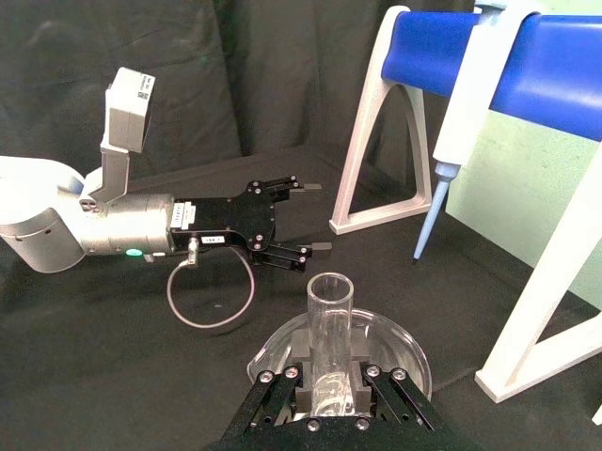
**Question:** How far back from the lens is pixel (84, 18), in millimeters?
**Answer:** Close to 580 millimeters.

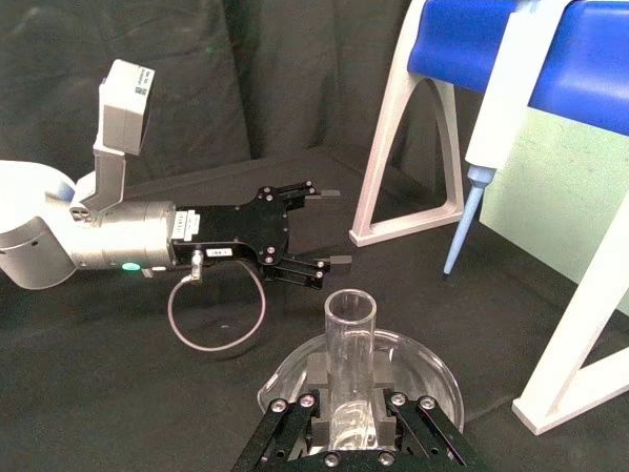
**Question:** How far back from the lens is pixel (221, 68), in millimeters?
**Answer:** Close to 688 millimeters.

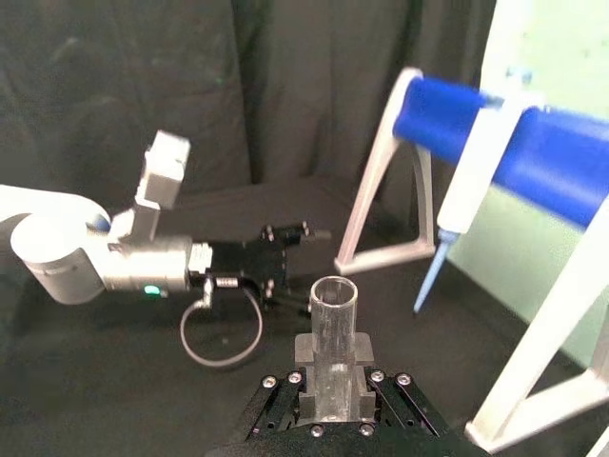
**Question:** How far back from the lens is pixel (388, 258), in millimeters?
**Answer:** Close to 581 millimeters.

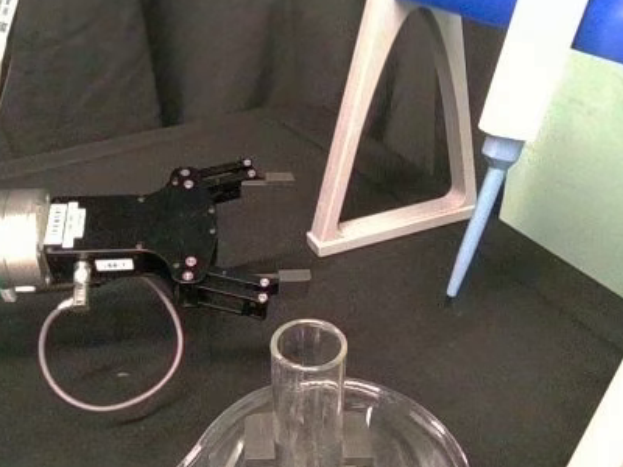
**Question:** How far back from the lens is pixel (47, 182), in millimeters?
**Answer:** Close to 666 millimeters.

